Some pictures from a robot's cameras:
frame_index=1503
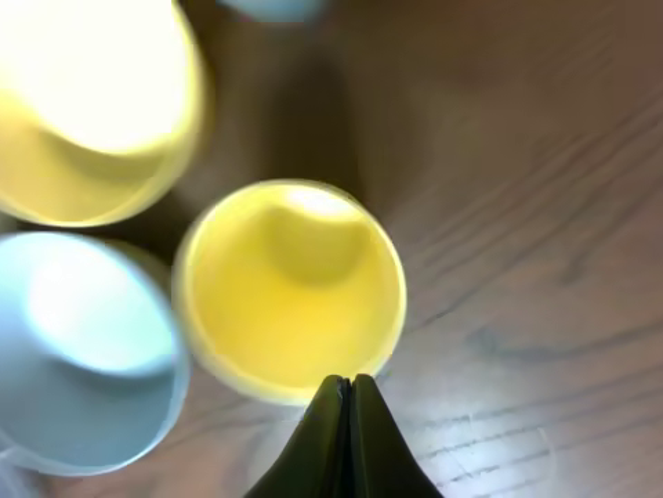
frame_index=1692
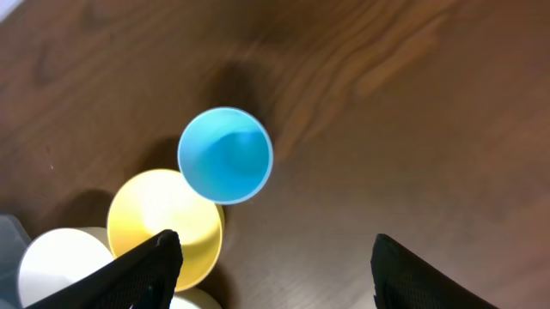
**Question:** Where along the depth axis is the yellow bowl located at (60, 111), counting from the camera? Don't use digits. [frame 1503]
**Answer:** Twenty-three centimetres

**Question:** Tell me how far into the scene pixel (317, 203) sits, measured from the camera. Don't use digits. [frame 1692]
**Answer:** Twenty-nine centimetres

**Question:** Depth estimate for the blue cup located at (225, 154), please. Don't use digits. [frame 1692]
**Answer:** Thirty centimetres

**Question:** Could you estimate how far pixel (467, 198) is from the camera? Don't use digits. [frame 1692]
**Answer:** Twenty-seven centimetres

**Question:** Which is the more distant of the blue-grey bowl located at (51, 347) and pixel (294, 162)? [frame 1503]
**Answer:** The blue-grey bowl located at (51, 347)

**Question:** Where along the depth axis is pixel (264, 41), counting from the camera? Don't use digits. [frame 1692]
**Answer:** Twenty-nine centimetres

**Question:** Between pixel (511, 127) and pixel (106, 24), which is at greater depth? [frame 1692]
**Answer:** Pixel (106, 24)

